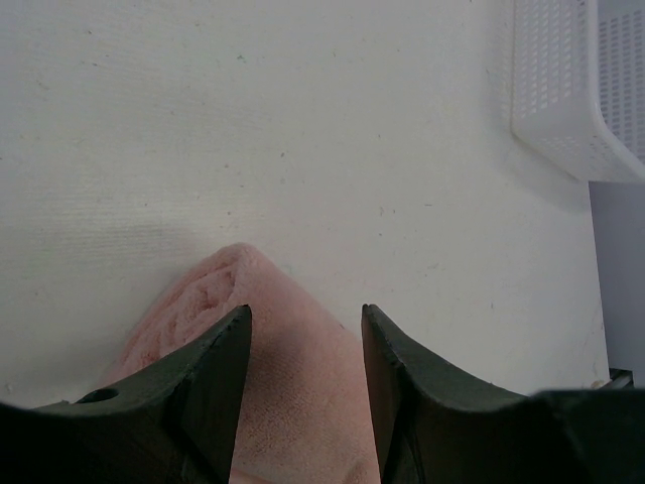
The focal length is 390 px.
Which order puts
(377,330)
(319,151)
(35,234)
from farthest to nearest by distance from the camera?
(319,151) → (35,234) → (377,330)

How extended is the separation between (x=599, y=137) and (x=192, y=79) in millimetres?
390

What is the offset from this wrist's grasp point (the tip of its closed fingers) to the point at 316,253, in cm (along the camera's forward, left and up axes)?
(14.4, 0.1, 1.8)

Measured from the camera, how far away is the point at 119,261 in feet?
0.699

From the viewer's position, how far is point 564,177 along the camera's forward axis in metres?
0.560

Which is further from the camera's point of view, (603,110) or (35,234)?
(603,110)

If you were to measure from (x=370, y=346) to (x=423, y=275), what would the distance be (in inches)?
9.82

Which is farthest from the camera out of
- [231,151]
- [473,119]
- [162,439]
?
[473,119]

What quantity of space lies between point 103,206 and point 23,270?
0.048 metres

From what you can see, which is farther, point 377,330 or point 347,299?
point 347,299

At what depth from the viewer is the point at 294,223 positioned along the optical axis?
0.283m

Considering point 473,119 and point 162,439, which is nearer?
point 162,439

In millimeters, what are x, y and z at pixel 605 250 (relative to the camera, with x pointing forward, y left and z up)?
(648, -460, -9)

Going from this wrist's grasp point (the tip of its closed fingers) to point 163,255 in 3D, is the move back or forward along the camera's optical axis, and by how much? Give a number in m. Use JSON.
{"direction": "forward", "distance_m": 0.079}

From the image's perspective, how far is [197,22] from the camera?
24.9 centimetres

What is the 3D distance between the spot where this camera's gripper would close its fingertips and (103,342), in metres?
0.128

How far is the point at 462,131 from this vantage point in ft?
1.364

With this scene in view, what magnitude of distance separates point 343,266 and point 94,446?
0.261 metres

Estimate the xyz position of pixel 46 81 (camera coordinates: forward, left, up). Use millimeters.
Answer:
(199, 145, 84)

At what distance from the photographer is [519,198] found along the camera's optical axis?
0.478 meters

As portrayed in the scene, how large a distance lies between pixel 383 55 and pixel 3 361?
1.136 ft

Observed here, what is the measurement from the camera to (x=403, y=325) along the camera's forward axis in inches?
13.41

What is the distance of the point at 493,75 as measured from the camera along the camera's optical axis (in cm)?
46.3

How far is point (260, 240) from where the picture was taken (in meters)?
0.265

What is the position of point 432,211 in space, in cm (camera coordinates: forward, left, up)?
(37.6, -9.9, 3.3)

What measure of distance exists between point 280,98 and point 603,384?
0.630 m

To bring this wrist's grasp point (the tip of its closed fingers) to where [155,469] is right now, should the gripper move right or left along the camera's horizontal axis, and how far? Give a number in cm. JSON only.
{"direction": "left", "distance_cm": 1.9}
